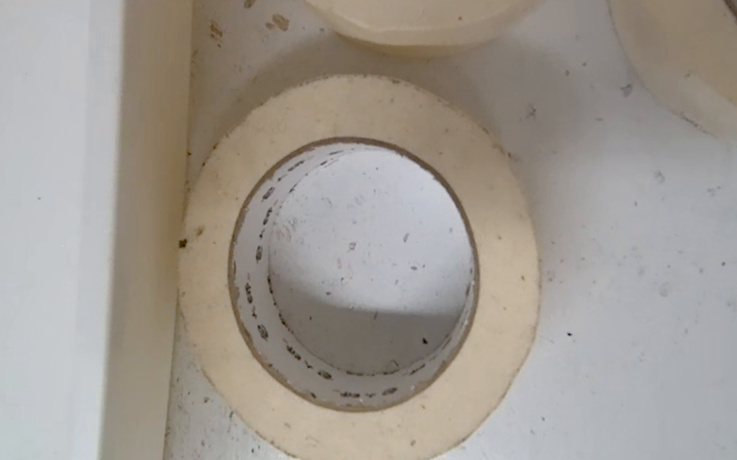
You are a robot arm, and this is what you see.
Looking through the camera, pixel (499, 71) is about 8.9 in away.
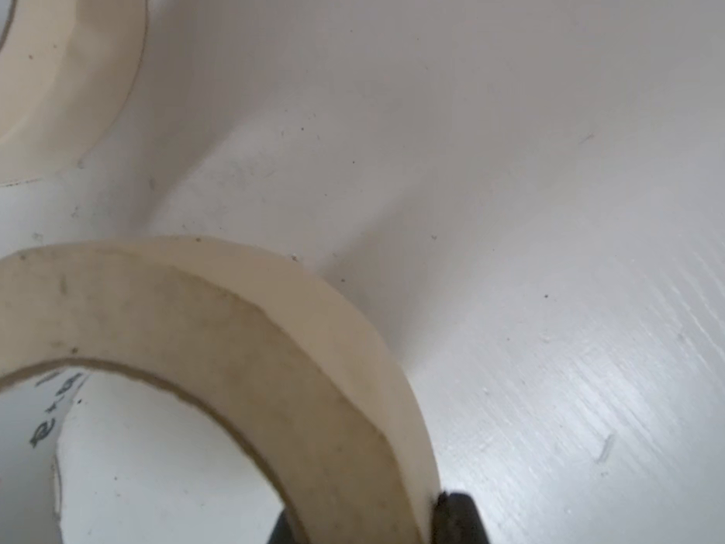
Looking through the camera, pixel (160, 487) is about 7.6 in away.
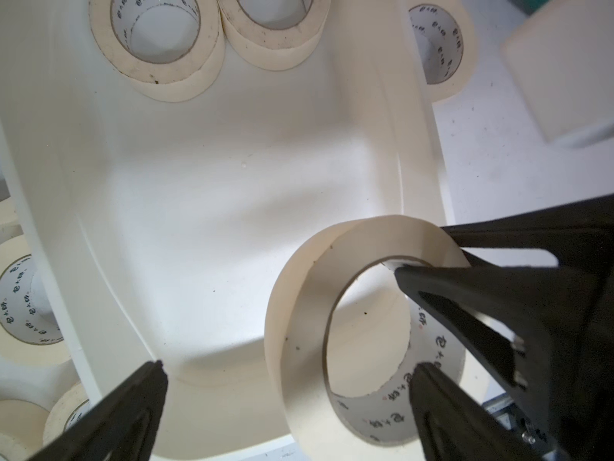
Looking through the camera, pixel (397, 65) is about 9.8 in away.
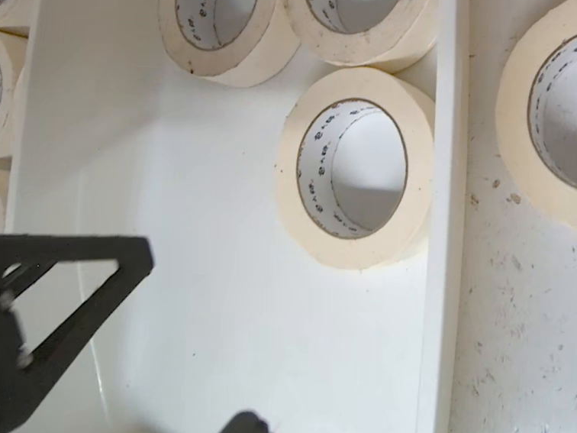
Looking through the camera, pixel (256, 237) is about 15.8 in away.
